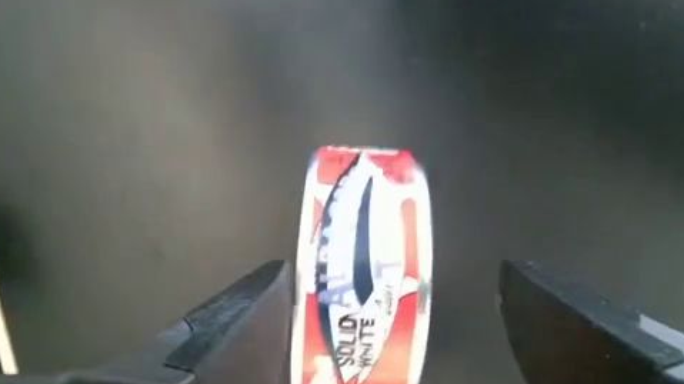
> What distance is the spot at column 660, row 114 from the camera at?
20.0 cm.
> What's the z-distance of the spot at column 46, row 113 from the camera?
20.8 cm.
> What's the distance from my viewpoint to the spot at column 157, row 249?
19.8 cm.
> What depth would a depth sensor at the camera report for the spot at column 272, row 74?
20.8 cm.
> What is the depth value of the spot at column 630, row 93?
20.2 cm.
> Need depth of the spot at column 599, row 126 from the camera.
20.0 cm.
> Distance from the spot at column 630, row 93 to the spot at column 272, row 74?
16.0 cm.
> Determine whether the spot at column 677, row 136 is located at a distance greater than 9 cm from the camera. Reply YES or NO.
YES.
